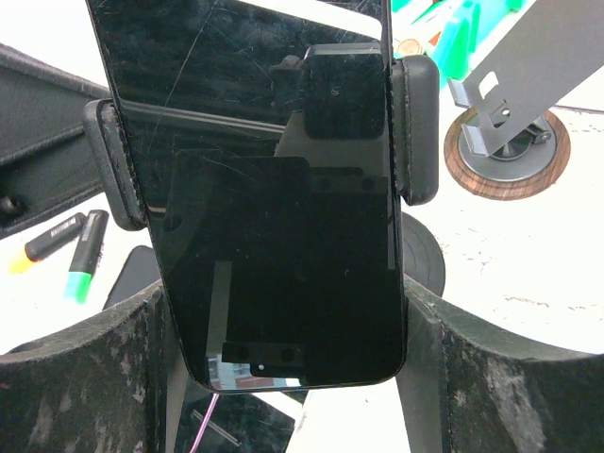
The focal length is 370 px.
> Which is nearer to us in this shot, the surface at (284, 202) or the surface at (407, 28)? Tell me briefly.
The surface at (284, 202) is closer.
> Checking: how far is the surface at (190, 132) from my camera right now? Tell me briefly.
That's 9.1 centimetres.
> Distance of the surface at (495, 140) from the lens? Tell me briefly.
24.4 centimetres or so.
> Estimate how far from the lens the surface at (347, 400) is. Tell me briefly.
It's about 27.5 centimetres away.
